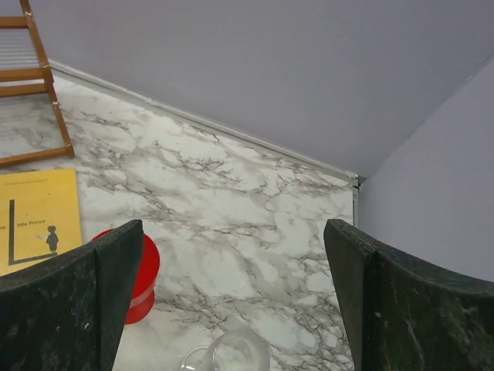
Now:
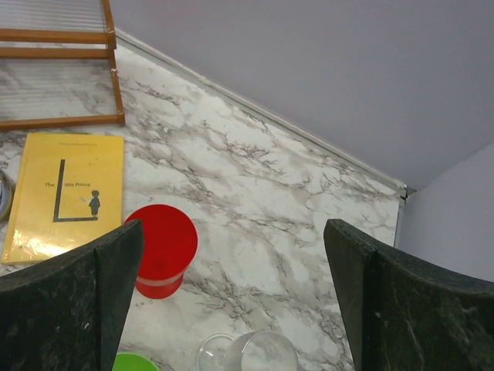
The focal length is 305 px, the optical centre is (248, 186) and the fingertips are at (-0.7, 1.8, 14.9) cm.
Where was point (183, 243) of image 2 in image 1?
[148, 263]
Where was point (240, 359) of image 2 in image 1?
[215, 363]
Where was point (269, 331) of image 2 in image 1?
[238, 330]
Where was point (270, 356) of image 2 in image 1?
[248, 357]
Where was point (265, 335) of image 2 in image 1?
[235, 334]
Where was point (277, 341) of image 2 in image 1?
[247, 337]
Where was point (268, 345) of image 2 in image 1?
[244, 347]
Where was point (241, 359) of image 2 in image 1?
[220, 364]
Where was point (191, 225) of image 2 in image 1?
[153, 244]
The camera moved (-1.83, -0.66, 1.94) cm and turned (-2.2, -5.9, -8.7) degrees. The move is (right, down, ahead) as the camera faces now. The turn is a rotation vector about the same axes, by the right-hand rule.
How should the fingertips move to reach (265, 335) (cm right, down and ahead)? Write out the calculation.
Match in image 1: (235, 334)
Lens distortion: small
Corrected for the turn = (235, 334) rotated by (2.2, 5.9, 8.7) degrees = (245, 318)
Disparity in x = 245 - 265 = -20 px
Pixels from centre = 245 - 248 = -3 px
Depth = (focal length * move right - pixels from centre * move ahead) / disparity = (305 * (-1.83) - (-3) * 1.94) / (-20) = (-558.15 - (-5.82)) / (-20) = -552.33 / (-20) = 27.6 cm
Right of the camera = (x - centre x) * depth / focal length = (265 - 248) * 27.6 / 305 = 1.5 cm
Down from the camera = (y - centre y) * depth / focal length = (335 - 186) * 27.6 / 305 = 13.5 cm
Offset = (right, down, depth) - fingertips = (1.5, 13.5, 27.6) - (-0.7, 1.8, 14.9) = (2.2, 11.7, 12.7) cm
Is that point where the fingertips would close? no
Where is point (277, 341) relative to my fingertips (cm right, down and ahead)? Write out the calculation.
Match in image 1: (247, 337)
Lens distortion: small
Corrected for the turn = (247, 337) rotated by (2.2, 5.9, 8.7) degrees = (256, 323)
Disparity in x = 256 - 277 = -21 px
Pixels from centre = 256 - 248 = 8 px
Depth = (focal length * move right - pixels from centre * move ahead) / disparity = (305 * (-1.83) - 8 * 1.94) / (-21) = (-558.15 - 15.52) / (-21) = -573.67 / (-21) = 27.3 cm
Right of the camera = (x - centre x) * depth / focal length = (277 - 248) * 27.3 / 305 = 2.6 cm
Down from the camera = (y - centre y) * depth / focal length = (341 - 186) * 27.3 / 305 = 13.9 cm
Offset = (right, down, depth) - fingertips = (2.6, 13.9, 27.3) - (-0.7, 1.8, 14.9) = (3.3, 12.1, 12.4) cm
Is that point where the fingertips would close? no
